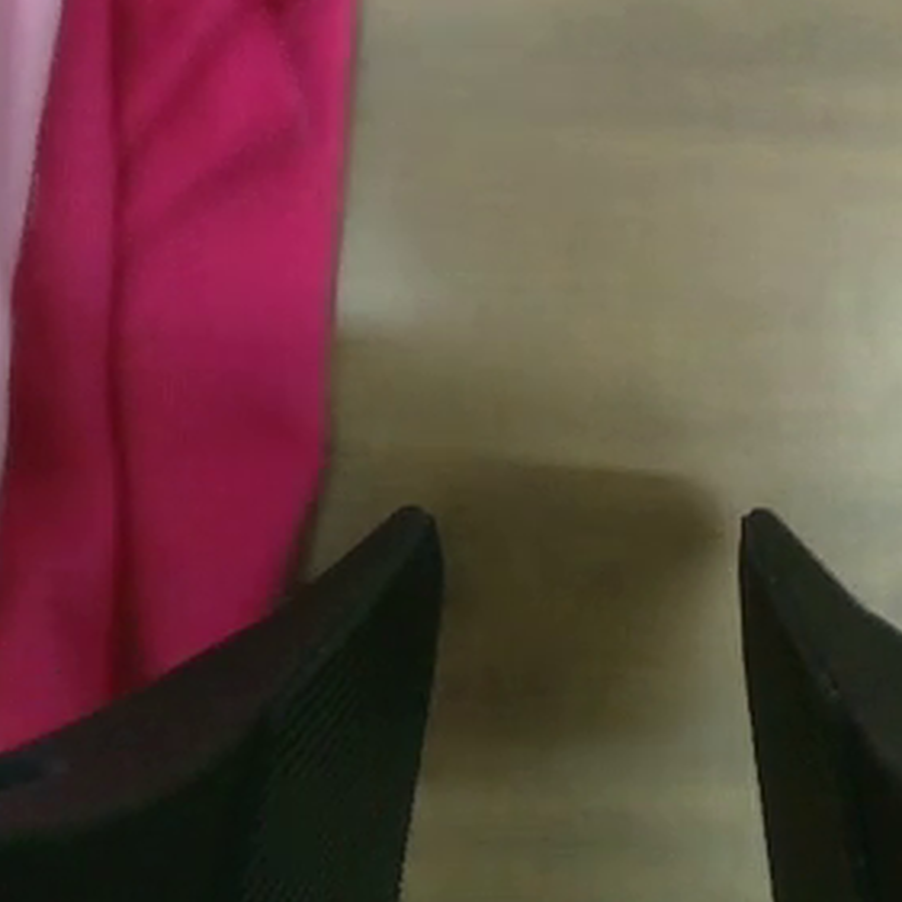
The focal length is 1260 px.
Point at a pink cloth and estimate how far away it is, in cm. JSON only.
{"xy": [171, 293], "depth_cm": 14.0}
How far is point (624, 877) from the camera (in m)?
0.16
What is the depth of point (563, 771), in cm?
15.8
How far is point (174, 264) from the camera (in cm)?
13.9
